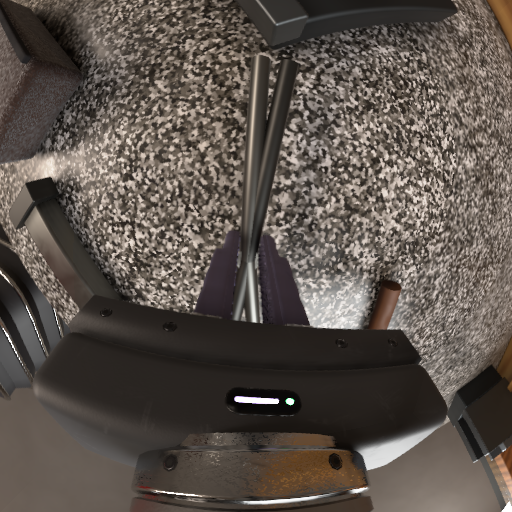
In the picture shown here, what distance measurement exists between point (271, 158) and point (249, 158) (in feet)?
0.057

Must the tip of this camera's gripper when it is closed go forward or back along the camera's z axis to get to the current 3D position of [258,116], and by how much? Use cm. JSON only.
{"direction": "back", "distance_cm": 4.9}

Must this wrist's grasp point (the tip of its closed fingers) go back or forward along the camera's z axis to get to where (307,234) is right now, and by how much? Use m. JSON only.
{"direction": "forward", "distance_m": 0.049}

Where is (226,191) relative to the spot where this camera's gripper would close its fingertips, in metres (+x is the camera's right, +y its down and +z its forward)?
(-0.025, -0.058, 0.027)

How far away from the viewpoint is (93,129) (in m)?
0.196

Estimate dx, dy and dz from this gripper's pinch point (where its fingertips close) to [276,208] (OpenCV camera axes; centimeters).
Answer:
(2.8, -4.1, 3.6)

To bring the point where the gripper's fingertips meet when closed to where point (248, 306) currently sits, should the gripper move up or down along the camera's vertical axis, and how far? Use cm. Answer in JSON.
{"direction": "down", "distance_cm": 6.0}

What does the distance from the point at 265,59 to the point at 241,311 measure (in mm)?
236

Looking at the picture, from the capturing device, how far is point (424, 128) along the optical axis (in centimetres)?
20.1

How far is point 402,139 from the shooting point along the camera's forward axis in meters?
0.210

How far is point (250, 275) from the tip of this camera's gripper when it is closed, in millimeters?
28

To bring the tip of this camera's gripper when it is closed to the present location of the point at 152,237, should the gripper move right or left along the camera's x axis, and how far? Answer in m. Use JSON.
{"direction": "left", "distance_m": 0.115}

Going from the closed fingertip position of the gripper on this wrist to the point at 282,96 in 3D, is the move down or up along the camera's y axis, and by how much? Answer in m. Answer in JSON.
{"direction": "up", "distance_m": 0.116}

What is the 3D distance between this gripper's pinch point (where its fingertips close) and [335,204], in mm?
111

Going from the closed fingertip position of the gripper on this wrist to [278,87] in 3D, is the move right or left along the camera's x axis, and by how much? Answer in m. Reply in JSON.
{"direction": "right", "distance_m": 0.024}

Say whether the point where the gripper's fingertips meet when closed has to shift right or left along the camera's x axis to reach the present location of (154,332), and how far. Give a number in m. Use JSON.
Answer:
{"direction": "left", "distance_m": 0.026}

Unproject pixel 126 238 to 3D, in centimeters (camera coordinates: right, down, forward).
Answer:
(-15.8, -2.1, 25.3)

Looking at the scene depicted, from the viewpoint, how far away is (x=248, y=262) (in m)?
0.207

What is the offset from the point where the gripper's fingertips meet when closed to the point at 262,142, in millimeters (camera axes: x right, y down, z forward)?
(11, -81, -38)

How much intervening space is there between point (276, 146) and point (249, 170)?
2.9 centimetres
